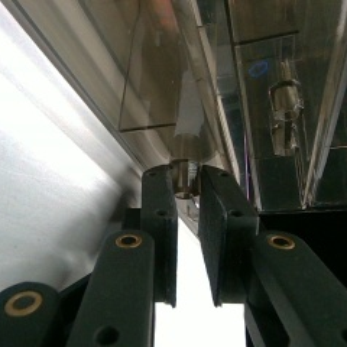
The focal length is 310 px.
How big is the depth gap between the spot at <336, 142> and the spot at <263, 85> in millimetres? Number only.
40

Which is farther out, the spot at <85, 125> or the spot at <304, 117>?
spot at <304, 117>

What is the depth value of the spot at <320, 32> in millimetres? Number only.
90

